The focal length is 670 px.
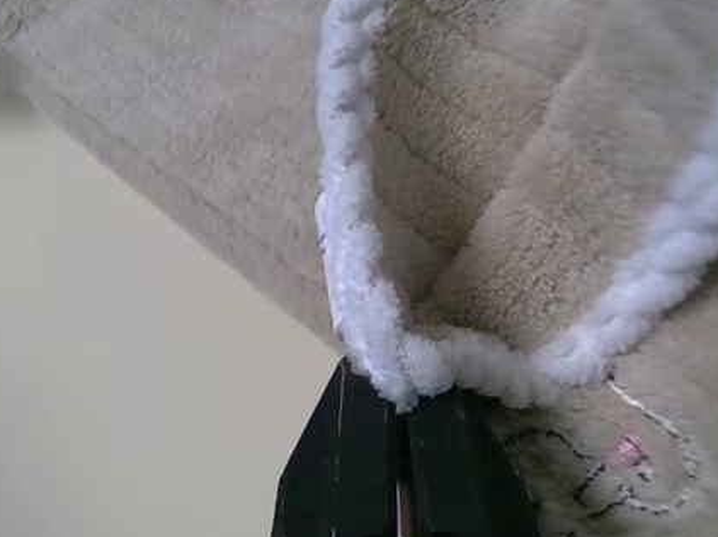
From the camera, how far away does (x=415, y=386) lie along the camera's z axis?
4.16 inches

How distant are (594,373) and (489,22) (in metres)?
0.109

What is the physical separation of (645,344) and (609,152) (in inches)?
1.93

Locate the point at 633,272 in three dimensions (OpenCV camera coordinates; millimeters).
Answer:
(57, 1, 142)

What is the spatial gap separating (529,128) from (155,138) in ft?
0.404

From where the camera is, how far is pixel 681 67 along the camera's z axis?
166 mm

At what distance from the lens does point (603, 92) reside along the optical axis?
0.554 feet

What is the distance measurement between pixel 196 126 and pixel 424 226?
9.4 centimetres

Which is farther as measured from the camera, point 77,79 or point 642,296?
point 77,79

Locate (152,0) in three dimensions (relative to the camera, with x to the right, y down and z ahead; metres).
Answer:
(-0.081, -0.105, 0.265)

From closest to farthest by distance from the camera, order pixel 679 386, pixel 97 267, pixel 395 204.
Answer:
1. pixel 679 386
2. pixel 395 204
3. pixel 97 267

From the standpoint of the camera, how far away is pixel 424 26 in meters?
0.198

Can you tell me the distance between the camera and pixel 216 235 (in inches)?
8.19

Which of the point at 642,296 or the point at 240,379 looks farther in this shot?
the point at 240,379

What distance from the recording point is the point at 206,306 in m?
0.208

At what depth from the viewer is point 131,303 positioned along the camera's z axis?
0.222 meters

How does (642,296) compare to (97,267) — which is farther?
(97,267)

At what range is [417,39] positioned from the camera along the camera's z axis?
196mm

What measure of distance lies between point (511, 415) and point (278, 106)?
125 millimetres

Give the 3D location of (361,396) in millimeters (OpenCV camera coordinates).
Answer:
(0, 21, 107)

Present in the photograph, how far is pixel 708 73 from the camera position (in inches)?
6.39

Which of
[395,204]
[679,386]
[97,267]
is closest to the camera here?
[679,386]

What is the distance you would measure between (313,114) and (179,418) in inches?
3.87
